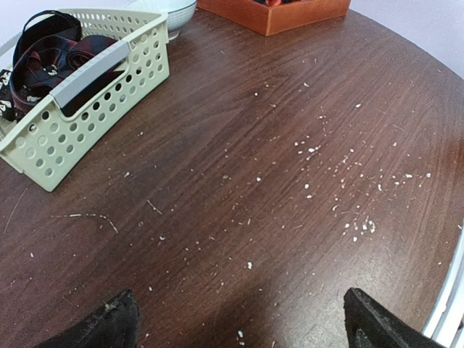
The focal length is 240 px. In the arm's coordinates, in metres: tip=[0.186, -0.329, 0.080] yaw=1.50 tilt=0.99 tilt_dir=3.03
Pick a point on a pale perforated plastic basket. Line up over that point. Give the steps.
Pale perforated plastic basket: at (42, 146)
Going straight down, the gripper lands at: (236, 310)
Offset right in the picture: about -0.164 m
Offset up in the picture: about 0.101 m
Picture right, in the arm's axes = (cos(yaw), sin(yaw)) = (cos(1.50), sin(1.50)) = (0.071, 0.997)
Picture up, in the arm's axes = (-sin(yaw), cos(yaw)) = (-0.997, 0.071)
Move = offset right * picture right + offset up * picture up = -0.164 * (0.071, 0.997) + 0.101 * (-0.997, 0.071) = (-0.112, -0.156) m
Goal = tip + move = (0.186, -0.329) + (-0.112, -0.156) = (0.074, -0.485) m
Distance to move = sqrt((-0.112)^2 + (-0.156)^2) = 0.192 m
Lined up already (within 0.02 m)? 0.192 >= 0.02, so no
